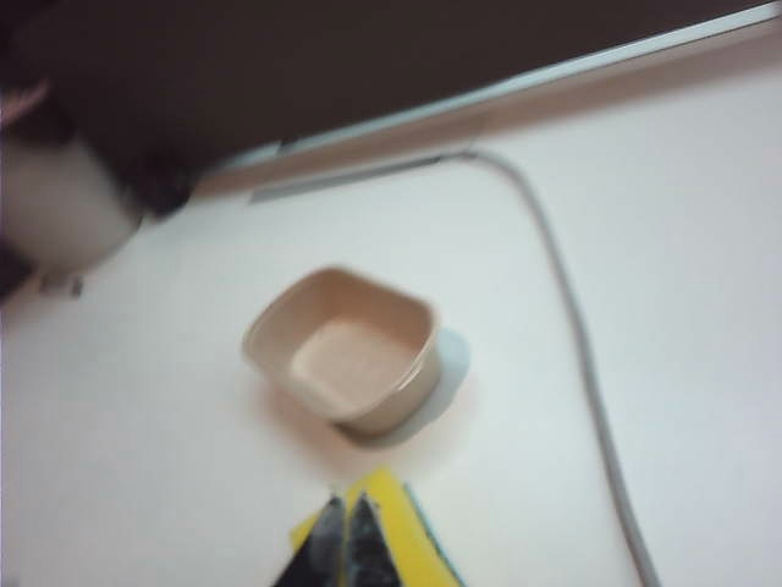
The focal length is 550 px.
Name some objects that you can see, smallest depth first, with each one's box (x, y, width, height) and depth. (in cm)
1. white container: [243, 268, 197, 166], 45.7 cm
2. gray cable: [253, 146, 408, 441], 52.9 cm

